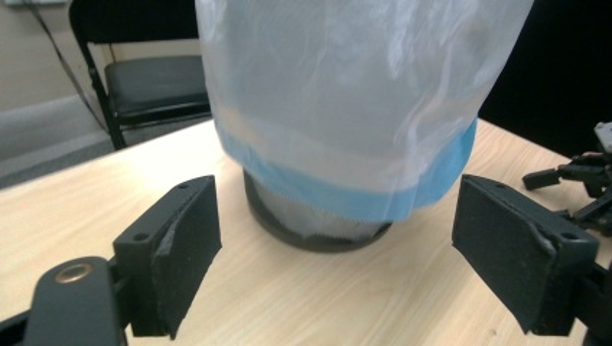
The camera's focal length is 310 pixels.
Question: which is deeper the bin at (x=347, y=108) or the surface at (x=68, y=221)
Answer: It's the surface at (x=68, y=221).

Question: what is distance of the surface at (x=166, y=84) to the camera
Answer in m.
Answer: Its depth is about 1.055 m.

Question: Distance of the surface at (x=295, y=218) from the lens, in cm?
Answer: The surface at (x=295, y=218) sits about 30.9 cm away.

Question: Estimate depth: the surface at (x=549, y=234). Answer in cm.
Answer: It's roughly 6.6 cm from the lens.

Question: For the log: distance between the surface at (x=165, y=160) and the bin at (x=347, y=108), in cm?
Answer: About 33.0 cm, straight-line.

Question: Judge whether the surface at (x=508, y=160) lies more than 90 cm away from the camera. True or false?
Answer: false

